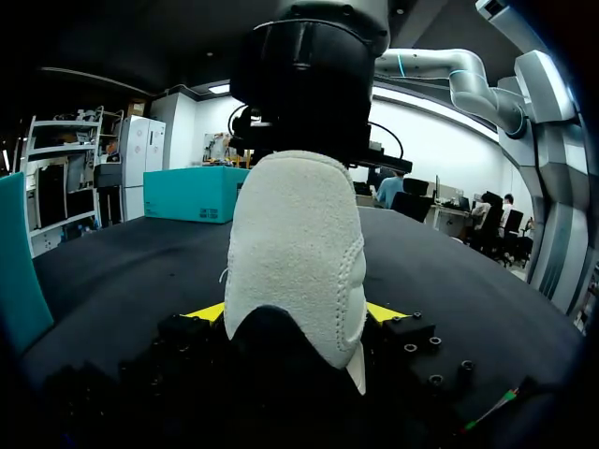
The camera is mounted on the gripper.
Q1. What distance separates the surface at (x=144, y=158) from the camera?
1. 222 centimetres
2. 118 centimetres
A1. 1. 222 centimetres

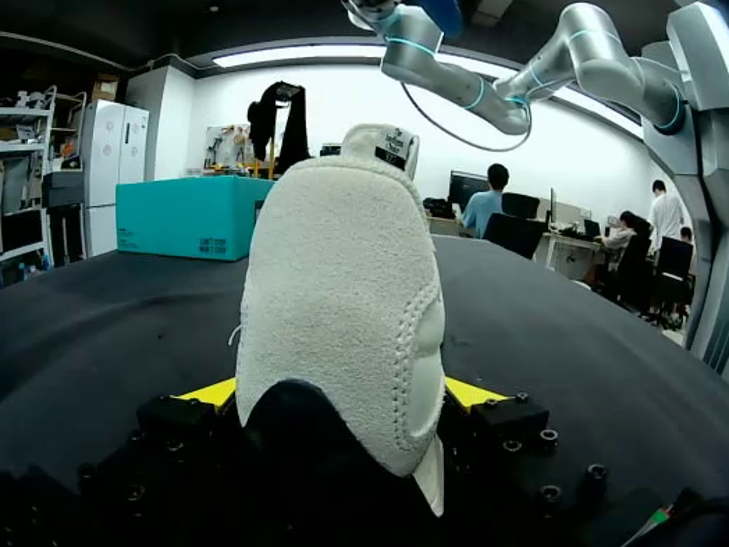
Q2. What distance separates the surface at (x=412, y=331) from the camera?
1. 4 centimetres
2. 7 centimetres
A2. 2. 7 centimetres

